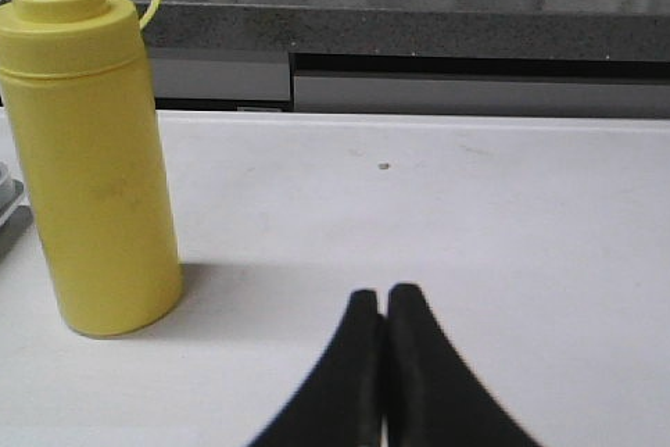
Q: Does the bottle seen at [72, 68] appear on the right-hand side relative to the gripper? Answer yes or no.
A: No
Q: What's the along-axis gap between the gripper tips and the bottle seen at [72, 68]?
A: Something like 18.0 cm.
